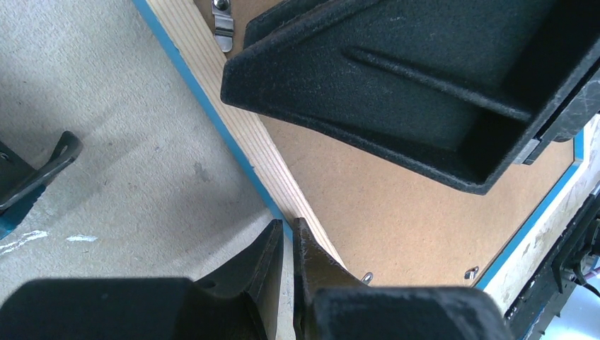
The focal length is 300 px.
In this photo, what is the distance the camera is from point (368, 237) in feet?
0.64

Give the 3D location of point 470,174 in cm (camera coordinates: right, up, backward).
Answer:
(4.7, 0.0, -8.6)

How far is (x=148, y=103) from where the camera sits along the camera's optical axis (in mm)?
123

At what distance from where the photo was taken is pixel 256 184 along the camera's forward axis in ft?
0.48

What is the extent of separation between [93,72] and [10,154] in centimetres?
3.8

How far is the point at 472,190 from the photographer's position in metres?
0.09

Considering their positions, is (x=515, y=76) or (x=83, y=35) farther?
(x=83, y=35)

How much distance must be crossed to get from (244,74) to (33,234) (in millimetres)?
104

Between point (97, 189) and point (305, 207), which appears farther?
point (305, 207)

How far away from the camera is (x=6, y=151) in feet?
0.33

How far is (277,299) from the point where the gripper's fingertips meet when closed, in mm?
44

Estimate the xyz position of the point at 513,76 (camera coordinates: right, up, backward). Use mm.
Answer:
(55, 25, -79)

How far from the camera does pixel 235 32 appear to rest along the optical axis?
12.6 cm

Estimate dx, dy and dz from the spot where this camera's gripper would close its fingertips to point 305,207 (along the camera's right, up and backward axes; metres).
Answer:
(0.008, 0.008, -0.002)

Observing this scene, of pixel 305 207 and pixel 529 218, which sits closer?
pixel 305 207

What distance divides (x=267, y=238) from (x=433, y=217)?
0.520 ft

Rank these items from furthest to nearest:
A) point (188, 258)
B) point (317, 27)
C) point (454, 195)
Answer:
point (454, 195) > point (188, 258) > point (317, 27)

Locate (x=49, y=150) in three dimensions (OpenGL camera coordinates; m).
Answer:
(-0.093, 0.008, -0.110)

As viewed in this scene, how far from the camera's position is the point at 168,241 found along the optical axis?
0.14 m

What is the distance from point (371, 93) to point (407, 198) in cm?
14.0

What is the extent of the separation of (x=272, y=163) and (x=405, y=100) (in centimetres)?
6.9

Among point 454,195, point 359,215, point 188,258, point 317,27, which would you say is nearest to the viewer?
point 317,27

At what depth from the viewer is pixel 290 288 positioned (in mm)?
182

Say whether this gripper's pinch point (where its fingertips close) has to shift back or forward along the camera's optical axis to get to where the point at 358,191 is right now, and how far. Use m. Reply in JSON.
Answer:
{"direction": "forward", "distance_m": 0.034}

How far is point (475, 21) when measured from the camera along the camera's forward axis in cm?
7.2

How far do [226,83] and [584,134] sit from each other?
1.337ft

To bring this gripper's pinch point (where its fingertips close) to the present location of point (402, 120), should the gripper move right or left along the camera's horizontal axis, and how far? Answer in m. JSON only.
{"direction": "right", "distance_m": 0.036}
